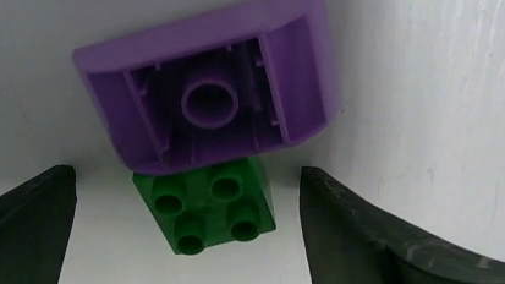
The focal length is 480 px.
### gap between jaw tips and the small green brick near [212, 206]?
0.8 inches.

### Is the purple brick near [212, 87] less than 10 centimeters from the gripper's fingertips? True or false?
True.

